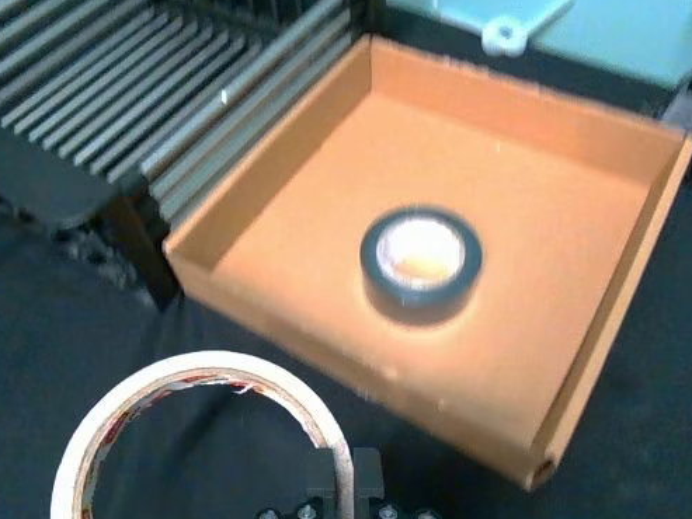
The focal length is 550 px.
farther from lens, point (351, 335) or point (156, 373)	Point (351, 335)
camera-to-point (193, 56) distance	42.4cm
point (390, 497) or point (132, 41) in front	Point (390, 497)
point (619, 462) camera range	23.5cm
sensor-to-point (609, 299) distance	26.1cm
